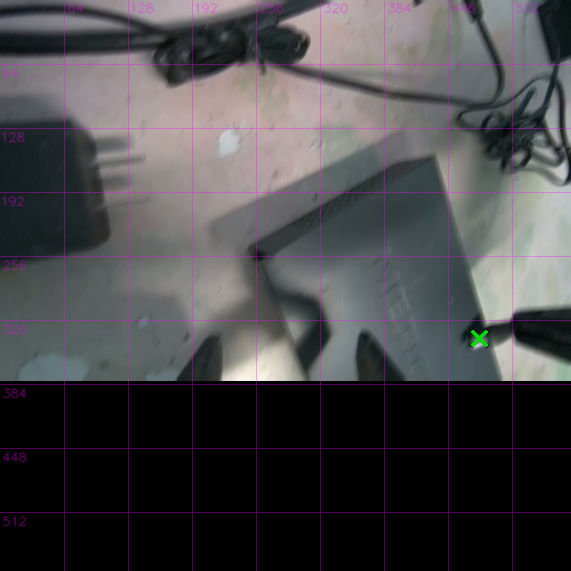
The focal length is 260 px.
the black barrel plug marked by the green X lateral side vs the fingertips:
right
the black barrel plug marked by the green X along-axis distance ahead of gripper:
32 millimeters
